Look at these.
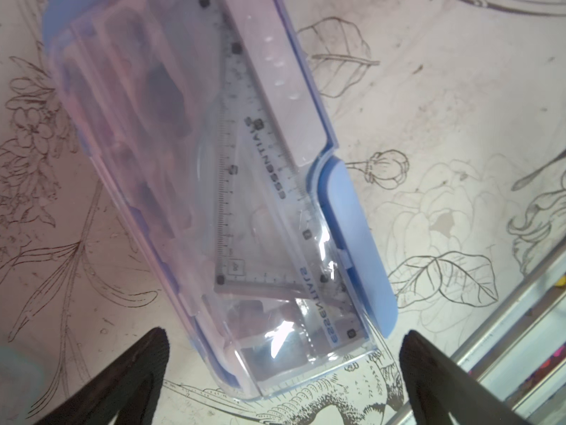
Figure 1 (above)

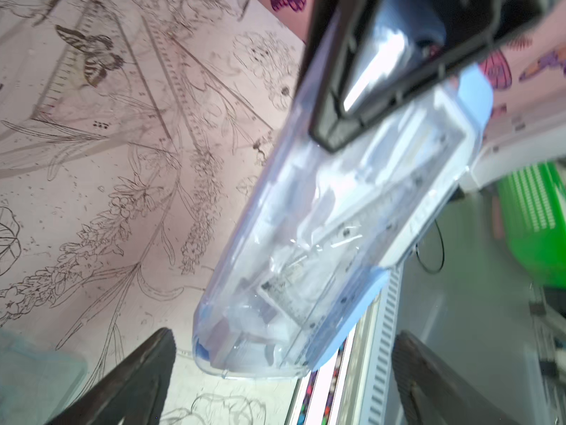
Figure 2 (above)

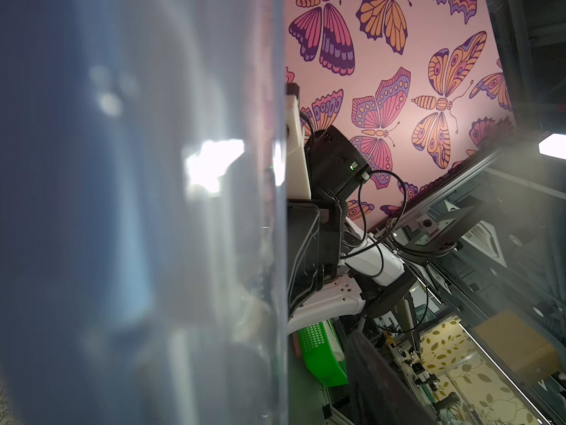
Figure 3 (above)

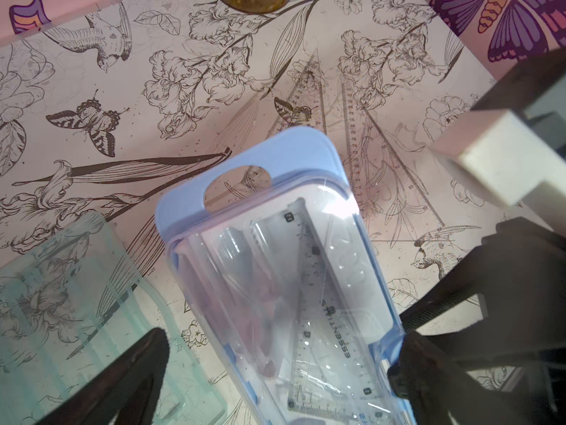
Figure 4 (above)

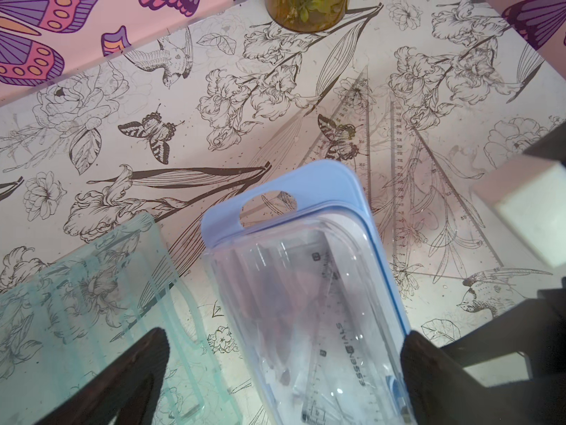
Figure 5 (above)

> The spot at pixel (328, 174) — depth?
11.9 centimetres
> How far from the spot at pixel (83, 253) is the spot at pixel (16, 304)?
9.1 centimetres
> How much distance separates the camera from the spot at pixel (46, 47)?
36.1 centimetres
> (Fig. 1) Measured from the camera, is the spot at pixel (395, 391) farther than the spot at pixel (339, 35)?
yep
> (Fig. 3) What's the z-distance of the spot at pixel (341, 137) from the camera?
24.2 centimetres
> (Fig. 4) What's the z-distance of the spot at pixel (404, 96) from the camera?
38.2 centimetres
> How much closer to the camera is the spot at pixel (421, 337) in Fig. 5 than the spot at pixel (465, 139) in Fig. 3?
60.6 centimetres
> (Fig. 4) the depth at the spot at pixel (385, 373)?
13.3 centimetres
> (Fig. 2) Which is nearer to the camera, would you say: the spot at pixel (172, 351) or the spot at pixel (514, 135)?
the spot at pixel (172, 351)
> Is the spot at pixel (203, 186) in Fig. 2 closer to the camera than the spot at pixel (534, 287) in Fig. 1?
nope
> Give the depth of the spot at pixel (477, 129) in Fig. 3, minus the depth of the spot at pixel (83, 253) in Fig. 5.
37.9 centimetres
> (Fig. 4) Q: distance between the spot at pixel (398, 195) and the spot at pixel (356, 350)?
26.1 centimetres
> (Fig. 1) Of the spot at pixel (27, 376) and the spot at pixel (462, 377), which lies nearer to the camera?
the spot at pixel (462, 377)
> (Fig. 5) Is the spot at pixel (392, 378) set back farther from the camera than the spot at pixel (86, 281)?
nope
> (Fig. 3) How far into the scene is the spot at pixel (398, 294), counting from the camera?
45.4 centimetres
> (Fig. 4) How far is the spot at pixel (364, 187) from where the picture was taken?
33.4 centimetres
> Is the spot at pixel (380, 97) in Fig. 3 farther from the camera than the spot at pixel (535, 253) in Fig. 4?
yep
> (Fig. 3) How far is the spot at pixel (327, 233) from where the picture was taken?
20.3 centimetres
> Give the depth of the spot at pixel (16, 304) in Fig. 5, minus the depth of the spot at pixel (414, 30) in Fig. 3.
-27.1 centimetres
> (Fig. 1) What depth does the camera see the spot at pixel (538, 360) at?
14.4 centimetres
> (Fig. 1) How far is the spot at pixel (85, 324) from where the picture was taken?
14.9 centimetres
